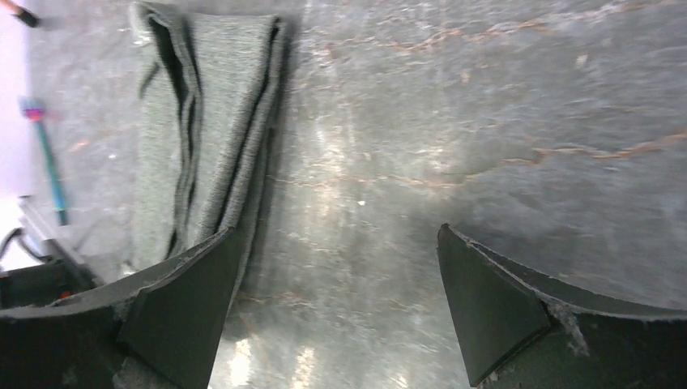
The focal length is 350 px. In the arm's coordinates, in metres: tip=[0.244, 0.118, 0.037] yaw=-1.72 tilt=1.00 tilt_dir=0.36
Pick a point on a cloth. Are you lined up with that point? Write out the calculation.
Cloth: at (213, 56)
Spot straight below the gripper: (377, 226)
Gap right in the image ≈ -0.130 m
Gap up in the image ≈ 0.108 m
Image right, in the arm's axes = (cos(yaw), sin(yaw)) = (cos(-1.72), sin(-1.72)) = (-0.149, -0.989)
Image up, in the arm's axes = (-sin(yaw), cos(yaw)) = (0.989, -0.149)
Move = gap right * image right + gap up * image up = -0.130 * (-0.149, -0.989) + 0.108 * (0.989, -0.149) = (0.126, 0.112) m
Goal = tip + move = (0.244, 0.118) + (0.126, 0.112) = (0.370, 0.230) m
Distance to move = sqrt(0.126^2 + 0.112^2) = 0.169 m
Lined up (within 0.02 m)? 0.169 >= 0.02, so no
